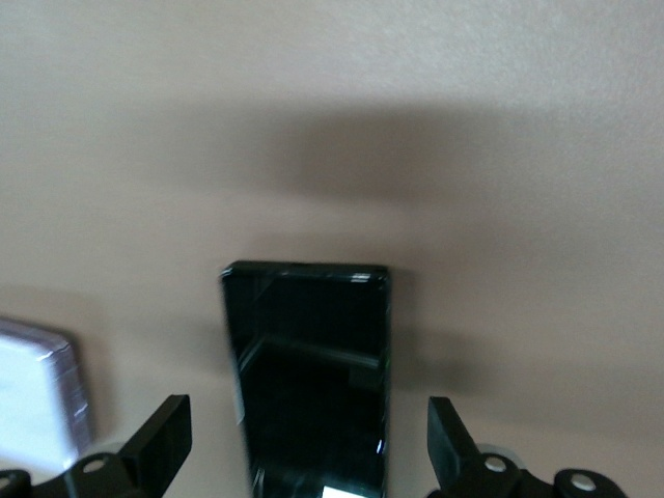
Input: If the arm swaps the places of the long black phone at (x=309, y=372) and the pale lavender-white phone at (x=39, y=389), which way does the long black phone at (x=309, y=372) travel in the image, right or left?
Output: left
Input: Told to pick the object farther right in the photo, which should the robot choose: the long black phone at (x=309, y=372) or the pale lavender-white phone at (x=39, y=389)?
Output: the long black phone
